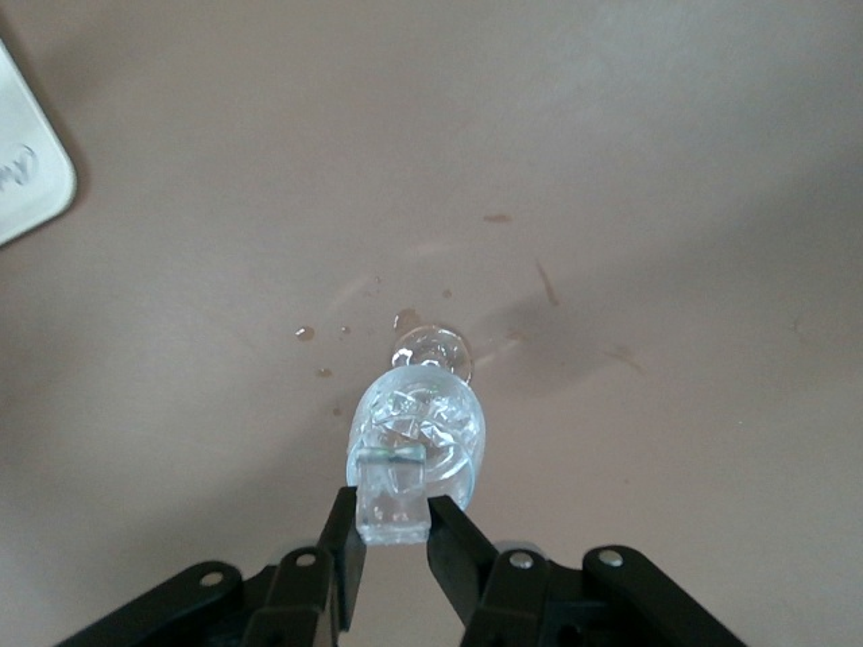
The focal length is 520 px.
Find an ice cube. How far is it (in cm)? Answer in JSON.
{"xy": [391, 498], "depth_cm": 14.4}
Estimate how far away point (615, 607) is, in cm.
9.7
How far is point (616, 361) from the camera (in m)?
0.442
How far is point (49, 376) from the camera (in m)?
0.481
